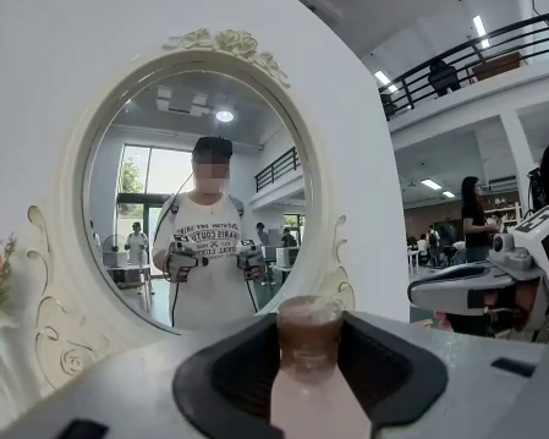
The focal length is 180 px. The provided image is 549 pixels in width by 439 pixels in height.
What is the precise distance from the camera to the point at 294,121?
441 mm

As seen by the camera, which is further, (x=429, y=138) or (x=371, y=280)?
(x=429, y=138)

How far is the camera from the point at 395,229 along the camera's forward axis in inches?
26.37

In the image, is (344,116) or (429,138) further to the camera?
(429,138)

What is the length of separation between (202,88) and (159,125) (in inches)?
5.30

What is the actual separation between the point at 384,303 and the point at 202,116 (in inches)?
30.59

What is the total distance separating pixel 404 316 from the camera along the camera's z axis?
0.648 metres

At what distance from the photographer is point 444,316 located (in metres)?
0.143

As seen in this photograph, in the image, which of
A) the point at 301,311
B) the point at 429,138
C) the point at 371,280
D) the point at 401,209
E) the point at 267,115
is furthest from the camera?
the point at 429,138

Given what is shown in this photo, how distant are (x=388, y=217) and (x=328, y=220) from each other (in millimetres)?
384

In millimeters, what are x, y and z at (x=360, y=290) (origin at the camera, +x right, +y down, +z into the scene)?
(241, 206, 472)

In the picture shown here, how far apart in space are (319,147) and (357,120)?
0.324m

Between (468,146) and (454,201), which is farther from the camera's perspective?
(454,201)

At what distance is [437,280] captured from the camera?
0.480 feet

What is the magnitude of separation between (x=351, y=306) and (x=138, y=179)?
0.551 m

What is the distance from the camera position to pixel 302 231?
0.421 m

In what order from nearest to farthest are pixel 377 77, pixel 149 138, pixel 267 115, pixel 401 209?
pixel 149 138 < pixel 267 115 < pixel 401 209 < pixel 377 77

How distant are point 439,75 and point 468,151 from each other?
4.837ft

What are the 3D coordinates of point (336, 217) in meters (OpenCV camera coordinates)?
(0.155, -0.007, 0.442)

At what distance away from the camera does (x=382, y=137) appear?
0.731 metres

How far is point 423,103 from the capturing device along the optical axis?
1918 millimetres

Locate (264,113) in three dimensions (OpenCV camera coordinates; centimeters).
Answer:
(-3.0, -26.2, 42.5)

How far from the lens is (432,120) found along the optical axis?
187.5cm
